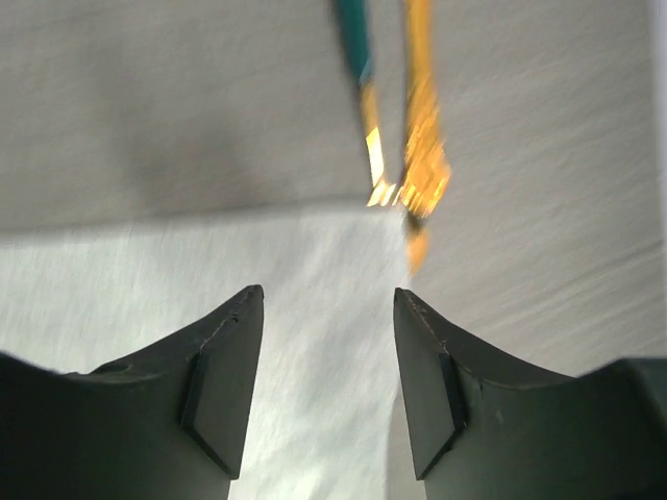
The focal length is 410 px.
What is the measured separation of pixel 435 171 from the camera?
0.227 meters

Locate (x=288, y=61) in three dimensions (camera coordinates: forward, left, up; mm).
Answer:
(197, 23, 91)

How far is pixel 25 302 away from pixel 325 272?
5.73 inches

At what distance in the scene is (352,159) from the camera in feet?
0.706

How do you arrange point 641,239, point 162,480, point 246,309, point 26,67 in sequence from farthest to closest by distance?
1. point 641,239
2. point 26,67
3. point 246,309
4. point 162,480

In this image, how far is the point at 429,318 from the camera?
11.2 cm

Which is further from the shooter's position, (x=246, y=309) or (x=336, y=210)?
(x=336, y=210)

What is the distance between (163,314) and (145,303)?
10mm

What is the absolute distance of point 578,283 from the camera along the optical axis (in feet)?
0.893

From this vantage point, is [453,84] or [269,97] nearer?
[269,97]

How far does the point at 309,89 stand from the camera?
202 millimetres

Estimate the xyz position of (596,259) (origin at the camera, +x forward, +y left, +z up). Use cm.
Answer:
(27.2, -17.6, -0.7)

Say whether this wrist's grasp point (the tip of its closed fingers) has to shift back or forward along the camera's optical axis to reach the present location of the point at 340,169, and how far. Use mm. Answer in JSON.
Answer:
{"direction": "forward", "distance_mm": 65}

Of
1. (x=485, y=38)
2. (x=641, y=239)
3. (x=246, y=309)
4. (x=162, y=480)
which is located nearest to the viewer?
(x=162, y=480)

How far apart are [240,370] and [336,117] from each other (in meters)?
0.142

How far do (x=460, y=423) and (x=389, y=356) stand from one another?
0.587 ft

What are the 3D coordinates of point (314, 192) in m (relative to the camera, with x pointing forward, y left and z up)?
(0.214, 0.011, 0.030)

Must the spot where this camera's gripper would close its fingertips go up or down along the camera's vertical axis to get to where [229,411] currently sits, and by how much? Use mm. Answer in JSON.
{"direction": "down", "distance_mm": 23}

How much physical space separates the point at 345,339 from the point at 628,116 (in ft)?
0.746

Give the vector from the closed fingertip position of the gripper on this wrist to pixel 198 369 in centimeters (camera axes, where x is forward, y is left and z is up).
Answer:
(-7.0, 2.4, -0.5)

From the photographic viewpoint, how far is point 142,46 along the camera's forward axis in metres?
0.180

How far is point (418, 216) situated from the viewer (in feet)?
0.753

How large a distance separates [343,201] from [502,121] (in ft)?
0.344

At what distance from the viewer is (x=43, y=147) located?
17.9cm

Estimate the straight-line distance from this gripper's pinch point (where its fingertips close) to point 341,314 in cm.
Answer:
8.6

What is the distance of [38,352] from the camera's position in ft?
0.644

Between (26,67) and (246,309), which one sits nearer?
(246,309)
